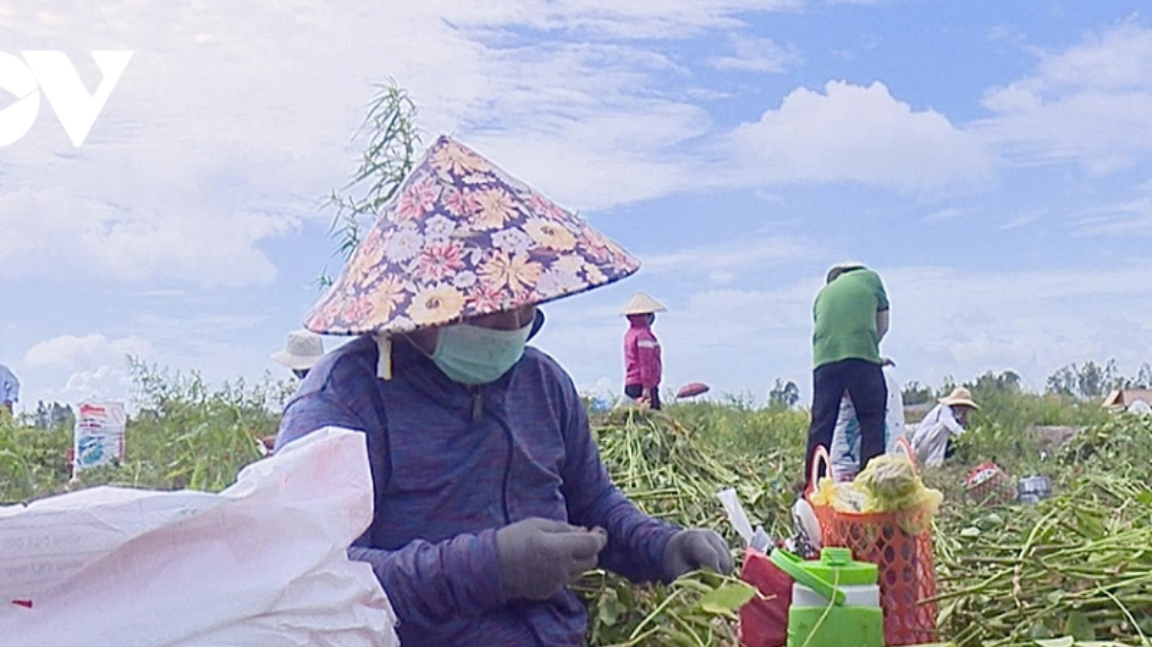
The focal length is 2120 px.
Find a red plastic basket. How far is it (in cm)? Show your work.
Pixel: (890, 559)
Edge pixels: (818, 447), (933, 640)
Apparent size = √((933 − 818)² + (640 − 447)²) = 225 px
Real size ≈ 33.2 cm
Distance from the camera = focal length × real size ÷ apparent size = 2120 × 33.2 ÷ 225 = 312.8 cm
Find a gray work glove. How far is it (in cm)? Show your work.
Pixel: (544, 556)
Edge pixels: (498, 568), (604, 539)
Apparent size = √((604 − 498)² + (568 − 539)²) = 110 px
Real size ≈ 13.6 cm
Distance from the camera = focal length × real size ÷ apparent size = 2120 × 13.6 ÷ 110 = 262.1 cm
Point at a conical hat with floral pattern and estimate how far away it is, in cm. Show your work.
Pixel: (462, 250)
Edge pixels: (306, 316), (590, 225)
Apparent size = √((590 − 306)² + (316 − 225)²) = 298 px
Real size ≈ 38.2 cm
Distance from the camera = focal length × real size ÷ apparent size = 2120 × 38.2 ÷ 298 = 271.8 cm
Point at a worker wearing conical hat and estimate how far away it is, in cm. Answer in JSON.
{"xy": [483, 518], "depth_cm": 274.2}
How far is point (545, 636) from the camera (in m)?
2.71
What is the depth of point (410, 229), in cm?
273.4
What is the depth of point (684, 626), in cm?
282.1
